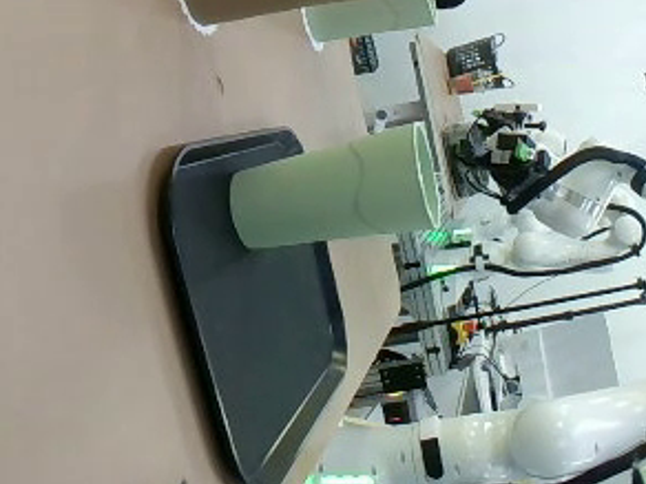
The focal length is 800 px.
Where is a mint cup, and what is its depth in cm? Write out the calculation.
Position in the image: (372, 186)
Endpoints: (328, 149), (339, 236)
Size in pixels = √((339 − 328)² + (236 − 149)²) = 88 px
True size ≈ 6.9 cm
Distance = focal length × true size ÷ size in pixels = 800 × 6.9 ÷ 88 = 62.7 cm
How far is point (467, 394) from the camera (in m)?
2.782
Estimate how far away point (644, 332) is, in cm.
370.6
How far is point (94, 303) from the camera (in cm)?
41.4
